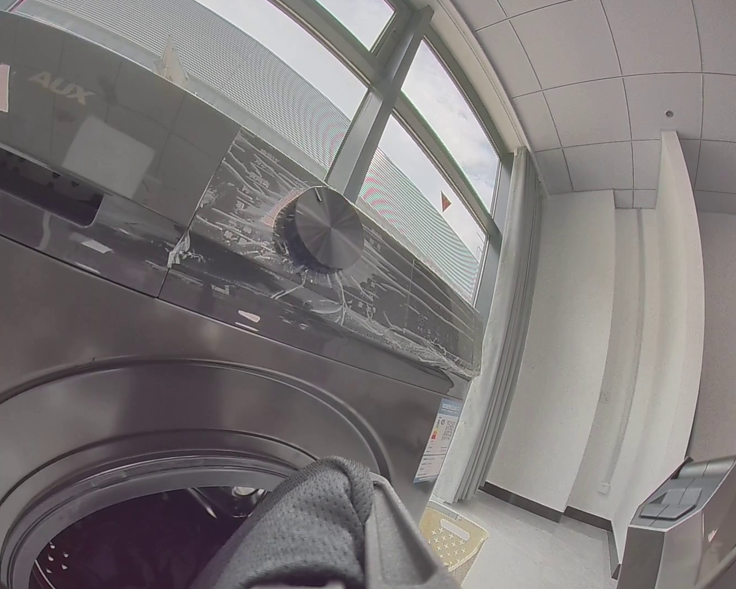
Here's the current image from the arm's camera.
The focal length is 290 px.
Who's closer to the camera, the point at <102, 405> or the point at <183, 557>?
Looks like the point at <102, 405>.

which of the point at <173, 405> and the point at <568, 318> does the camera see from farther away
The point at <568, 318> is further.

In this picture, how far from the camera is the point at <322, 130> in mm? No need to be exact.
Close to 1144 mm.

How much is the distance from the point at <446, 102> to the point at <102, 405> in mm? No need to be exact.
It comes to 2239 mm.

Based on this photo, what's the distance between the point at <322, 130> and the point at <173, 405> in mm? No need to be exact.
approx 1269 mm

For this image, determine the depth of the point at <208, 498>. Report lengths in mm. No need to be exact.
Somewhere near 387 mm.

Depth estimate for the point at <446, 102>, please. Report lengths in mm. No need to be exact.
Its depth is about 1745 mm.

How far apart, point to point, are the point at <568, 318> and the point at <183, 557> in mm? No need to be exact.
About 2676 mm apart.

